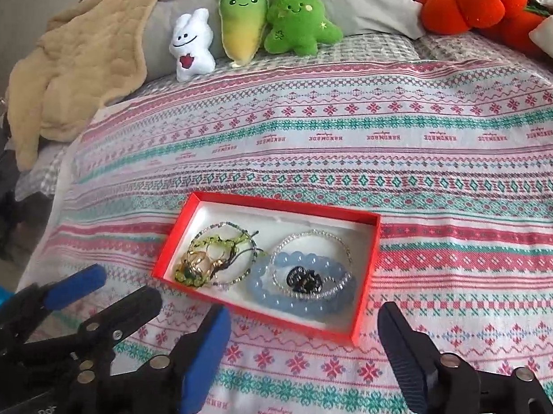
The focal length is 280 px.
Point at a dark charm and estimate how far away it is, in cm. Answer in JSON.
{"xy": [301, 277], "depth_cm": 19.5}
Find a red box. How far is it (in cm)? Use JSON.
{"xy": [366, 275], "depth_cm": 17.8}
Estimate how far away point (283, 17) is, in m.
0.433
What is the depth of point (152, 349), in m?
0.234
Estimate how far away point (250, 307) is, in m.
0.201
